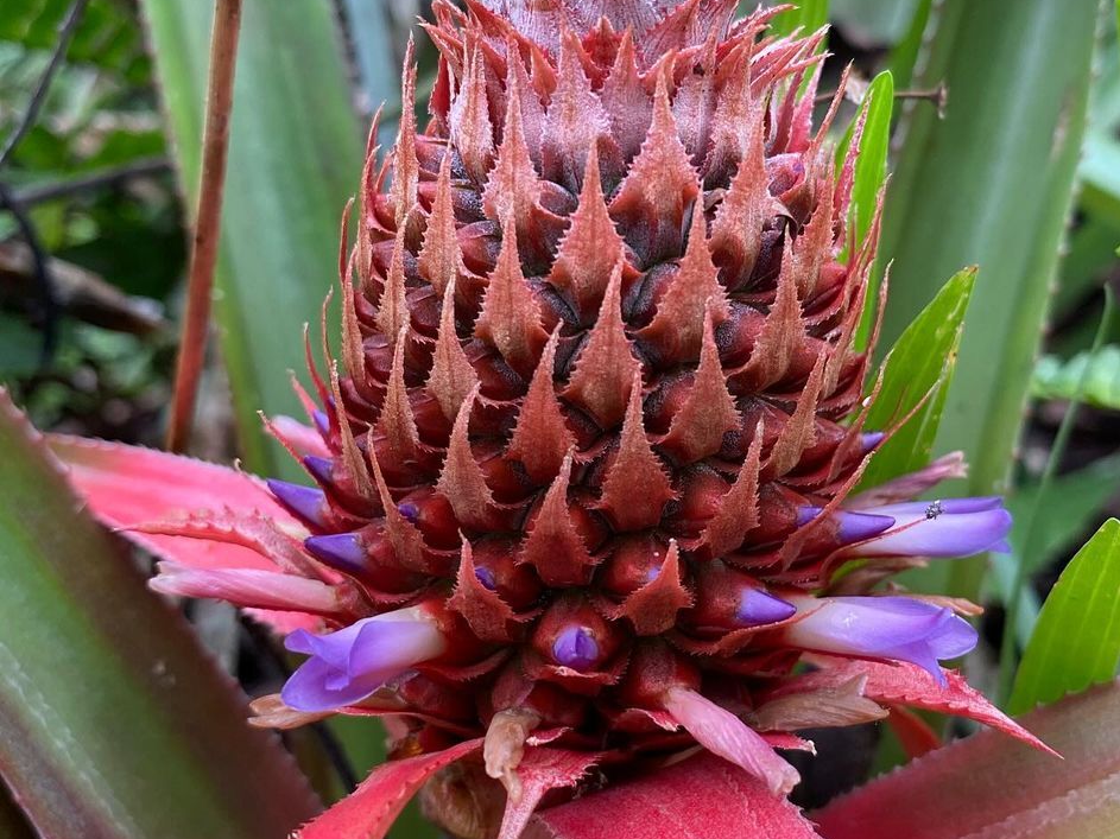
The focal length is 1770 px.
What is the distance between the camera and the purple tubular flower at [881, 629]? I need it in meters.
0.193 m from the camera.
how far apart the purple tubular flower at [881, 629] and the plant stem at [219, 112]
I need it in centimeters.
Straight line: 10.6 cm.
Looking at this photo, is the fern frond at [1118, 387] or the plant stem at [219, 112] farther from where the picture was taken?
My answer is the fern frond.
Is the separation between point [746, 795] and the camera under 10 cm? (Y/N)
N.
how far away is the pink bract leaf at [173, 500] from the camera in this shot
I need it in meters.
Looks like 0.233 m.
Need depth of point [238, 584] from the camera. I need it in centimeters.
That's 20.1 cm.
